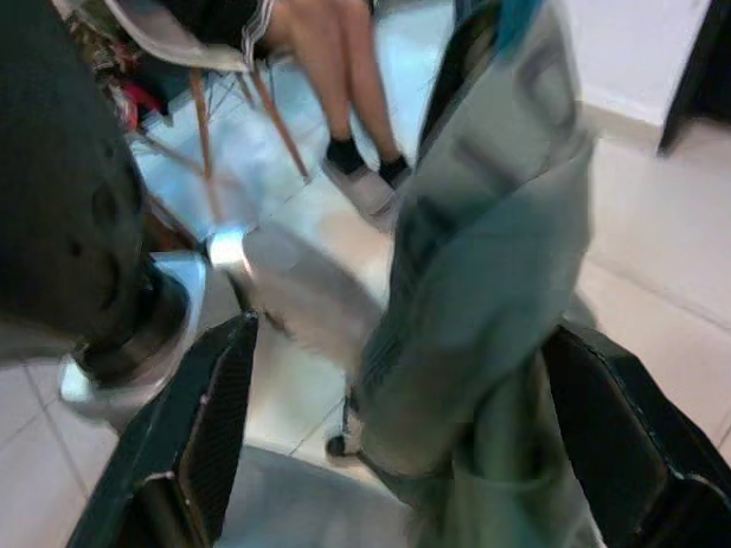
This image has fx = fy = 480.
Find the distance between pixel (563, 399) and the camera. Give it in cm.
10
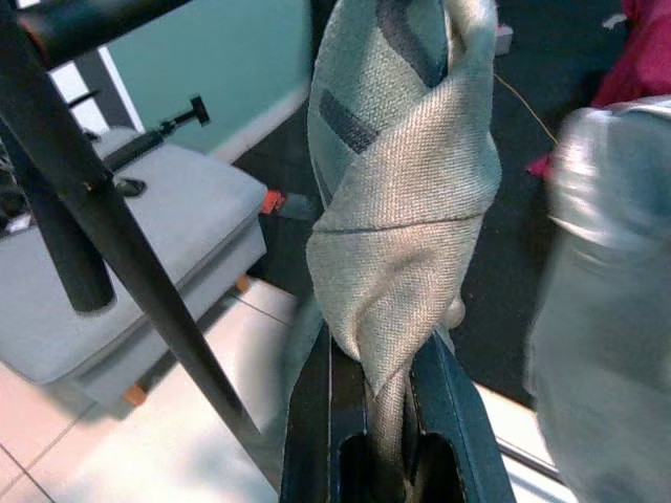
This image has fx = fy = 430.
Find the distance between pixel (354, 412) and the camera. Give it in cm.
7
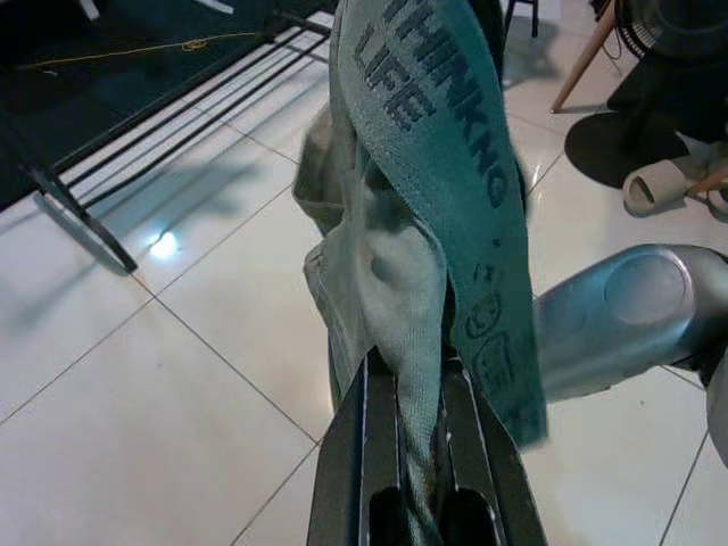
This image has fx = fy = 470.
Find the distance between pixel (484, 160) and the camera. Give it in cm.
10
